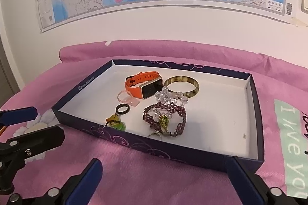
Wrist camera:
Q: I'd like to know the width of the orange watch located at [141, 85]. Tell me briefly.
A: 6 centimetres
